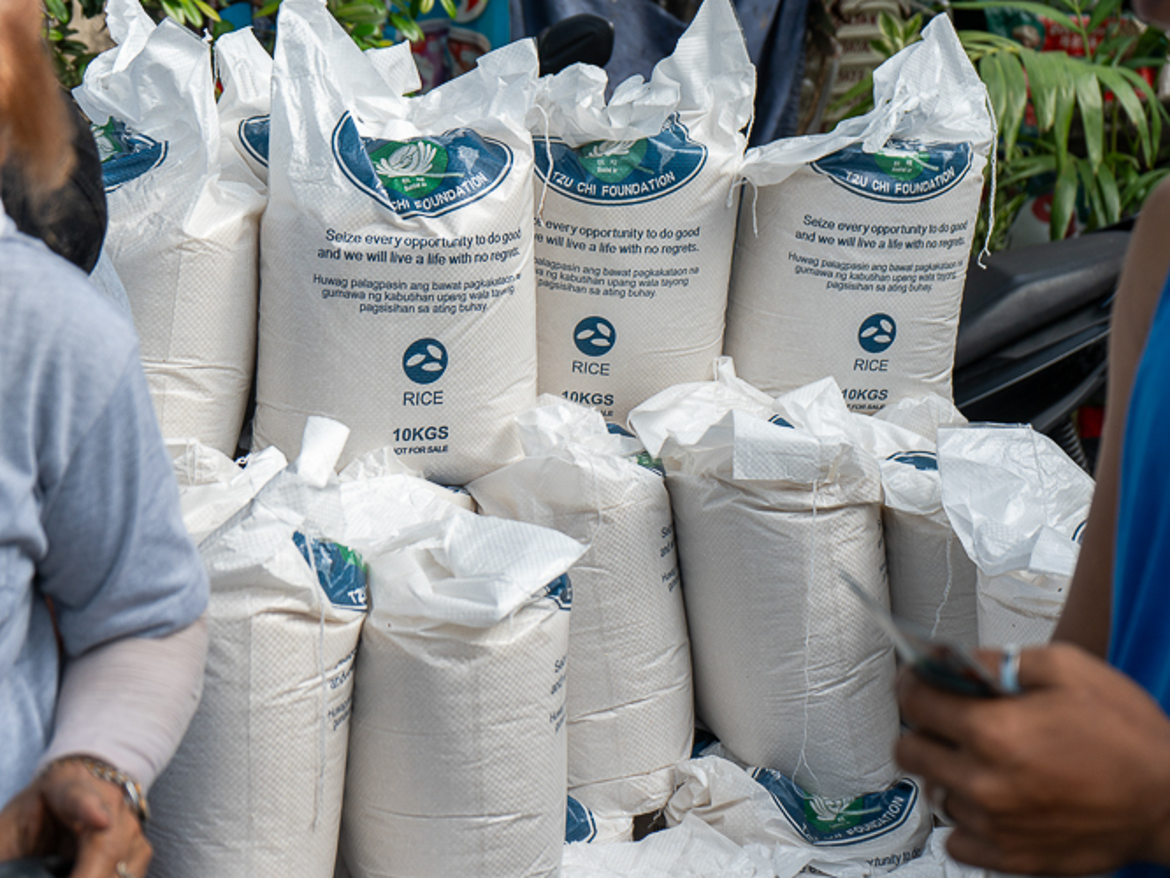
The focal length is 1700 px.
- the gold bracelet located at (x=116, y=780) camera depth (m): 1.1
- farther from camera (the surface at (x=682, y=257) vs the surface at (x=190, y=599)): surface at (x=682, y=257)
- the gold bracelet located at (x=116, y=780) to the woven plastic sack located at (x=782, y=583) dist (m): 0.9
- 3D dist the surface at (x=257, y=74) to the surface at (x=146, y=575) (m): 1.0
